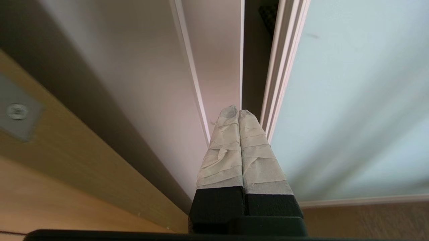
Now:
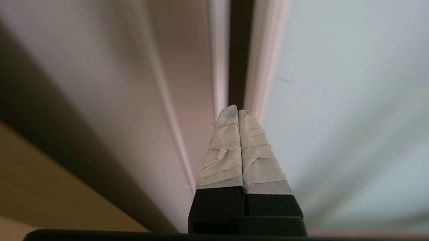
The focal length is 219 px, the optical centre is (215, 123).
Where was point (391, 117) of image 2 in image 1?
[412, 77]
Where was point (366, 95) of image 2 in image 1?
[389, 53]
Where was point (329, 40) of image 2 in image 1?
out of view
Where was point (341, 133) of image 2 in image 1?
[359, 96]
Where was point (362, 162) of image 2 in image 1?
[378, 127]
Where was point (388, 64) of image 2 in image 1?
[416, 16]
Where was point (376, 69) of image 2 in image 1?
[402, 23]
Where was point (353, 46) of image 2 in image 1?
out of view
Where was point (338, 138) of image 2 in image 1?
[355, 103]
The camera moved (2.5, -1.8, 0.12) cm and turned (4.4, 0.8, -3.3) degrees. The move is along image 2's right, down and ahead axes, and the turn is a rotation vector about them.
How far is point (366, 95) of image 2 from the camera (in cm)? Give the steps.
Match in image 1: (389, 53)
Lens distortion: small
With the camera's turn undone = (389, 53) rotated by (-4.4, -0.8, 3.3) degrees = (384, 81)
Parallax in x = 384 - 366 = 18 px
Pixels from centre = 384 - 215 = 169 px
Depth = (focal length * move right - pixels from centre * move ahead) / parallax = (219 * 2.5 - 169 * 0.12) / 18 = (547.5 - 20.28) / 18 = 527.22 / 18 = 29.3 cm
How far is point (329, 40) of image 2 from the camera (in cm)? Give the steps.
Match in image 1: out of view, so can't triangulate
Depth by eye ≈ 23.3 cm
